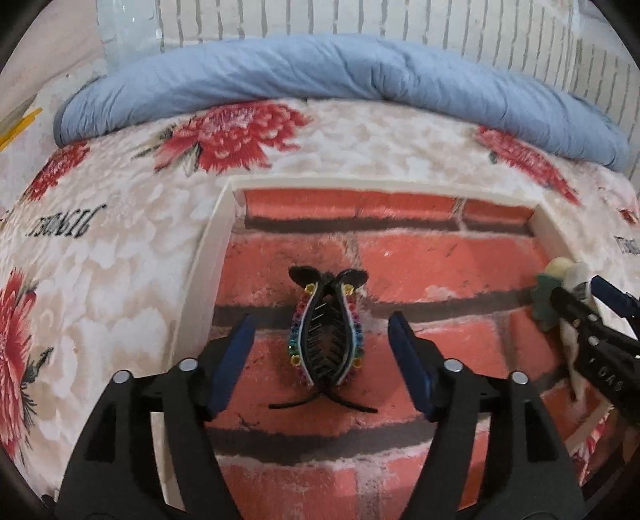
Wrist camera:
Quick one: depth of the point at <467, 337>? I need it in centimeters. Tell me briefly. The camera is 14.0 centimetres from the point at <467, 337>.
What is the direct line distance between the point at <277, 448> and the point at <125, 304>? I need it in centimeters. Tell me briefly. Estimated: 14.9 centimetres.
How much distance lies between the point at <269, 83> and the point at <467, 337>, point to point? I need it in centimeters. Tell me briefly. That's roughly 50.5 centimetres.
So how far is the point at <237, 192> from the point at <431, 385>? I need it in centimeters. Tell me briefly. Close to 18.9 centimetres.
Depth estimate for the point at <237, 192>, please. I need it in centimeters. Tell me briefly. Estimated at 19.2 centimetres.
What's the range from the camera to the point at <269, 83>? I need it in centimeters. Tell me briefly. Around 39.1 centimetres.
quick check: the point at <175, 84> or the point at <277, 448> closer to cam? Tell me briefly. The point at <277, 448>, I think.
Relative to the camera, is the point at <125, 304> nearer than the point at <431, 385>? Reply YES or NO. NO
